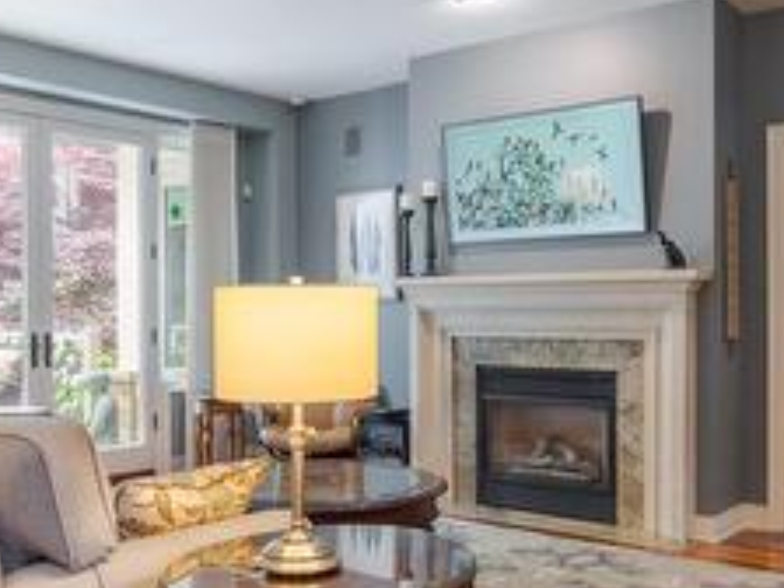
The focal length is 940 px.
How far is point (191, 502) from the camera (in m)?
2.096
